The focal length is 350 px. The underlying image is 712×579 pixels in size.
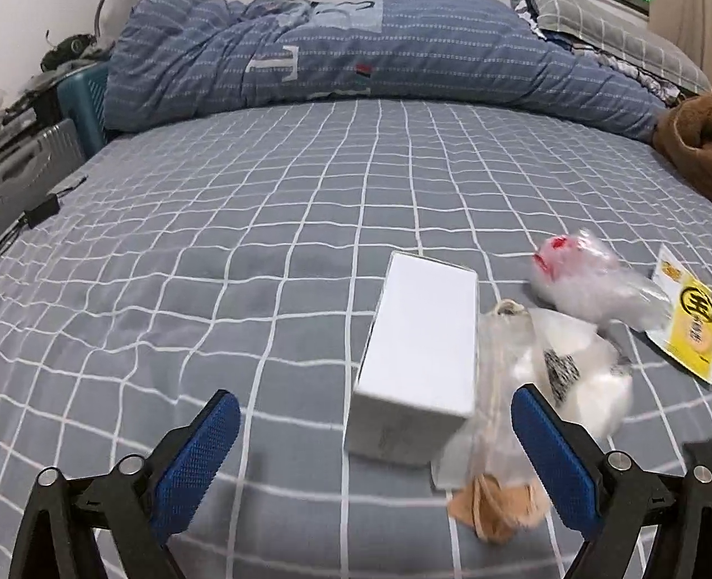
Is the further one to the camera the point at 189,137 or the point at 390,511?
the point at 189,137

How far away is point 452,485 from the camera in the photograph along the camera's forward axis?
0.134 m

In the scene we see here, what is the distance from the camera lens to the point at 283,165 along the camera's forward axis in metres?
0.418

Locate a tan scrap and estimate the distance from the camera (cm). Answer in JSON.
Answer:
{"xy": [495, 504], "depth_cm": 12.4}

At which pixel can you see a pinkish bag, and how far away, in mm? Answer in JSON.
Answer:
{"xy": [579, 280], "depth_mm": 173}

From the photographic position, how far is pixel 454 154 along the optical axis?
0.438 m

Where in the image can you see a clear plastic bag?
(562, 370)

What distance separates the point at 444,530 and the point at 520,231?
25.2 cm

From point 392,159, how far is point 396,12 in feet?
1.611

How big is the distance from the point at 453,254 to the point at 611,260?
12.1cm

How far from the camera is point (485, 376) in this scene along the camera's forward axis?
15.4cm

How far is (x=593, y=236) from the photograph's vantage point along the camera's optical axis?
183 mm

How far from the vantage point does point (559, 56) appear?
55.9cm

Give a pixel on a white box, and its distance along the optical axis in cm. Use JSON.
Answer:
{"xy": [423, 358], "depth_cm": 11.3}

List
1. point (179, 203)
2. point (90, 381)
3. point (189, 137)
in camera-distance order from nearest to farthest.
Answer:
point (90, 381) < point (179, 203) < point (189, 137)

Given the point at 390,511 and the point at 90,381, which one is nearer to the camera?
the point at 390,511

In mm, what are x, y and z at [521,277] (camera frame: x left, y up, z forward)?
(-122, 10, 235)

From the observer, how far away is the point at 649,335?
0.175 meters

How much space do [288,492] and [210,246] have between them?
0.213m

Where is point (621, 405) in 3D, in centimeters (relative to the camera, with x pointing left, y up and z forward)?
(-13.6, -5.9, 13.1)

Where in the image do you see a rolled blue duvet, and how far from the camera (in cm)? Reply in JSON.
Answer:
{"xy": [356, 51], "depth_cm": 60.7}

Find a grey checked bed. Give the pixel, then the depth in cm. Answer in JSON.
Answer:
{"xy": [210, 246], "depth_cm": 27.6}

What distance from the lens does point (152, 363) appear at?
0.188 meters
